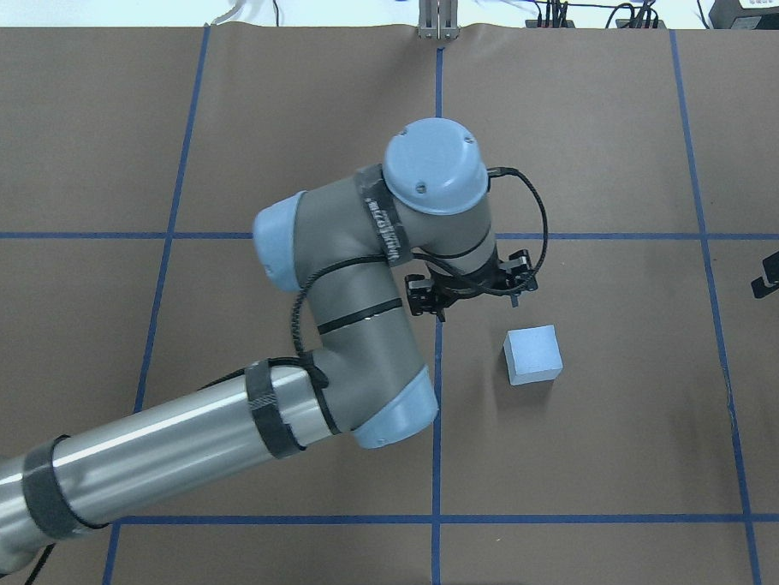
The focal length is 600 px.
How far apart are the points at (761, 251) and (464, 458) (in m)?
0.54
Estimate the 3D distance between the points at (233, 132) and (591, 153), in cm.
57.3
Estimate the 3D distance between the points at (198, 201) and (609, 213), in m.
0.63
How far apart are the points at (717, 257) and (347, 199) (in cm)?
63.3
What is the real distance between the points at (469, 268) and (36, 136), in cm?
80.6
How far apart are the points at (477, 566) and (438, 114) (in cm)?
68.2
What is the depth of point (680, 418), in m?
0.80
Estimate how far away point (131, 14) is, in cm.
118.7
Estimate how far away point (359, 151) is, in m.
0.95
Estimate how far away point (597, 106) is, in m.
0.99
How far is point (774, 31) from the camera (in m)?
1.04
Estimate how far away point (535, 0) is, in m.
1.19
